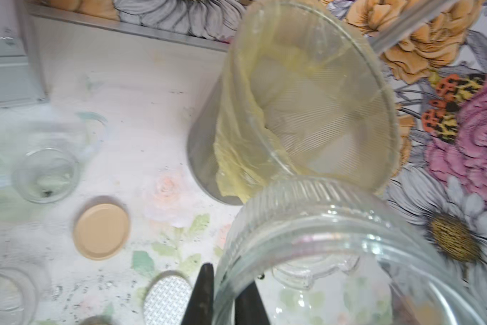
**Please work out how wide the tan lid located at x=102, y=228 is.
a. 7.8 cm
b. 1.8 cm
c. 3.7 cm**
a

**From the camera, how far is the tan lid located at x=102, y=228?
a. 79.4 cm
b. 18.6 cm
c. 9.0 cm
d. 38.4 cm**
d

